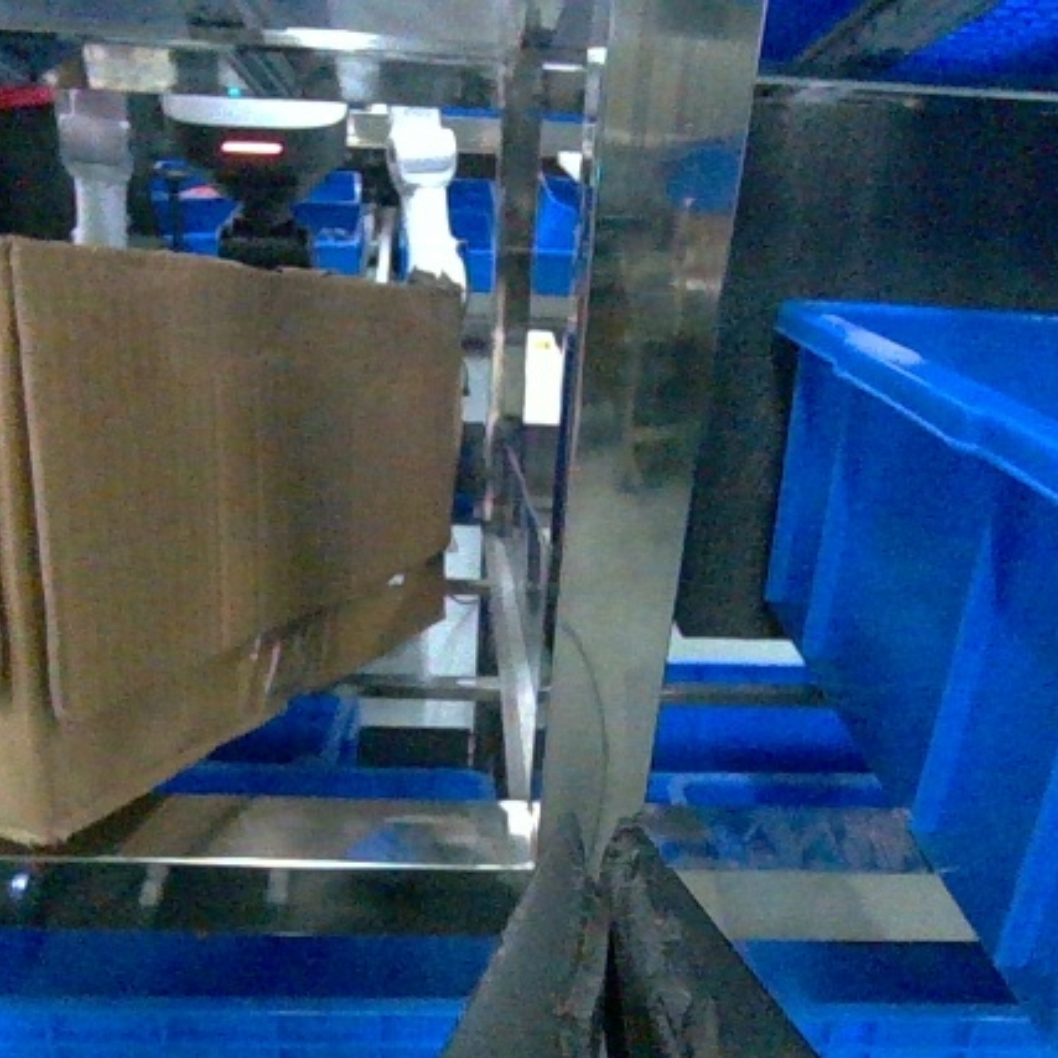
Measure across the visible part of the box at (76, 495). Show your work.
Real size ≈ 19.2 cm
Edges: (76, 249), (76, 828)
Apparent size = 828 - 249 = 579 px
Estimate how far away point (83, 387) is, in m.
0.301
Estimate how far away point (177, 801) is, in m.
0.387
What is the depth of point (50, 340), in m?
0.285
